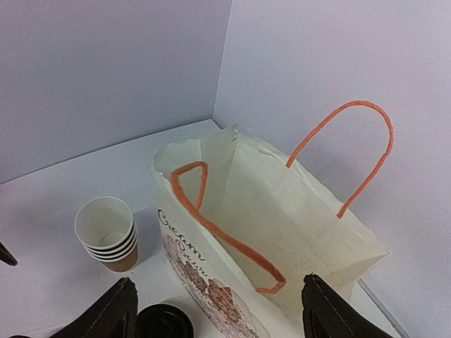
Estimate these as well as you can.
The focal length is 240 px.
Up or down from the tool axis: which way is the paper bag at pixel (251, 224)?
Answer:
To aim directly at the paper bag at pixel (251, 224), the end effector must shift, in its own frame, down.
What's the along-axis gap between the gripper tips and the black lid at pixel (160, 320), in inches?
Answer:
The black lid at pixel (160, 320) is 4.4 inches ahead.
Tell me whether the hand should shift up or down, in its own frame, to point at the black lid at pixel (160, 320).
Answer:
In the tool frame, pointing straight at the black lid at pixel (160, 320) requires the gripper to move down.
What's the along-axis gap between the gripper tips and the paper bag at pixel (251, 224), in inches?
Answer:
The paper bag at pixel (251, 224) is 7.6 inches ahead.
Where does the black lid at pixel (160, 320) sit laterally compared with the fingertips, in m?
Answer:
Around 0.086 meters left.
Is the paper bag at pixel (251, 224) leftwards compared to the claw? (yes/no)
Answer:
No.
